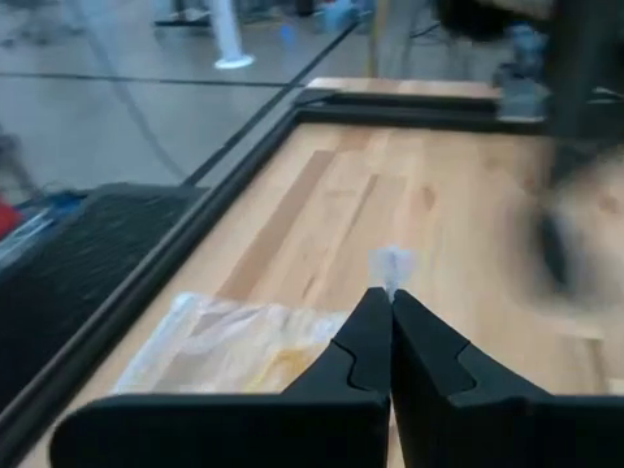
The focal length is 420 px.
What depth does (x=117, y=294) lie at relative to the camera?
371 mm

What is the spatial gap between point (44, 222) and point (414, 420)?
124.4cm

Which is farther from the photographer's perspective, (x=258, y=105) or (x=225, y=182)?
(x=258, y=105)

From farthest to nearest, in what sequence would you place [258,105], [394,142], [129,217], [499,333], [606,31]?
[258,105]
[129,217]
[394,142]
[499,333]
[606,31]

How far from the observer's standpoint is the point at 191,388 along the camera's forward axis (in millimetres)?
306

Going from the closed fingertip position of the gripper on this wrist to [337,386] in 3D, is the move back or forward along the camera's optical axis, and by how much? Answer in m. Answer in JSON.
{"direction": "back", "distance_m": 0.049}

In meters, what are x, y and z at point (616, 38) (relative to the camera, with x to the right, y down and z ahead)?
(0.100, -0.064, 0.129)

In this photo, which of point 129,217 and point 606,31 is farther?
point 129,217

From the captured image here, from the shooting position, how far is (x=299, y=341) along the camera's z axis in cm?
32.3

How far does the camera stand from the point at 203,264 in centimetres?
41.0

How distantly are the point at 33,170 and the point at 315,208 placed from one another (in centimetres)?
233.3

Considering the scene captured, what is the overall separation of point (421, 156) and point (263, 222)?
0.214 meters

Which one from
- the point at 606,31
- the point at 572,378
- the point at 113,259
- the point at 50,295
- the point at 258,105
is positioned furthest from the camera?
the point at 258,105

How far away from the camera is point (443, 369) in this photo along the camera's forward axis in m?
0.064

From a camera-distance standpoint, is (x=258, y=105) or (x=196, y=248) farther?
(x=258, y=105)

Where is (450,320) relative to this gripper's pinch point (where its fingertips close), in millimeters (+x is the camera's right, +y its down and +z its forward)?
(88, 47, 211)

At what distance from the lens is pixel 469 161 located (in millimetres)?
491

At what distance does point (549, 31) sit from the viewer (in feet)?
0.515

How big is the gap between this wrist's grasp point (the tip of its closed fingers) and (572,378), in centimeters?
23.7

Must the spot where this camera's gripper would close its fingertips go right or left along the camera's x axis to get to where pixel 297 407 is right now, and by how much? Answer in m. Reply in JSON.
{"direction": "left", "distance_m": 0.021}

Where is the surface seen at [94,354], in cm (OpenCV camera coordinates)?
(-16.3, 9.1, 33.0)

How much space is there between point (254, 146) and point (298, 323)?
0.290 meters

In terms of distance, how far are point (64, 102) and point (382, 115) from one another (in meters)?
3.116

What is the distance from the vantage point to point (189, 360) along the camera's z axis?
32.5 cm

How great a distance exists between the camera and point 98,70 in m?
3.505

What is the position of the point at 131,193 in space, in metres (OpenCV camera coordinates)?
(-0.334, -0.076, 0.820)

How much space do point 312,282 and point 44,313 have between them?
16.93 inches
